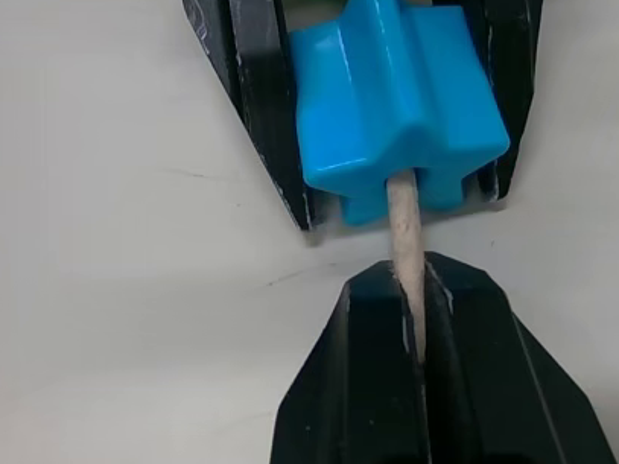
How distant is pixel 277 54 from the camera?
101 mm

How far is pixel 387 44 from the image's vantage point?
0.094 meters

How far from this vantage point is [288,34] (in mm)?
108

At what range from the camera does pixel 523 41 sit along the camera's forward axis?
0.104 m

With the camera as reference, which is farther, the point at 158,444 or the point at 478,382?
the point at 158,444

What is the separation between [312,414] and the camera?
67 millimetres

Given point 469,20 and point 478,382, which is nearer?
point 478,382

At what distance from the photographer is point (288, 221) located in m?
0.116

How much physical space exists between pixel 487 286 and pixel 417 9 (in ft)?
0.177

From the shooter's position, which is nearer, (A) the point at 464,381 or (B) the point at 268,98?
(A) the point at 464,381

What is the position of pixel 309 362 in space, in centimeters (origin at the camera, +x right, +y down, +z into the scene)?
(0.0, 1.6, 7.4)

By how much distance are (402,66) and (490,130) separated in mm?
18

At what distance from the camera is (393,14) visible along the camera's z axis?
3.79 inches

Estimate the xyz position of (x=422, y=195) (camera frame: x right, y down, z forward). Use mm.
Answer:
(20, -7, 106)

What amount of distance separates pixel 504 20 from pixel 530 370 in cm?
6.5

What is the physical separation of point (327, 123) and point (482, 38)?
3.3cm

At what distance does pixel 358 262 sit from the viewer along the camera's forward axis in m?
0.111
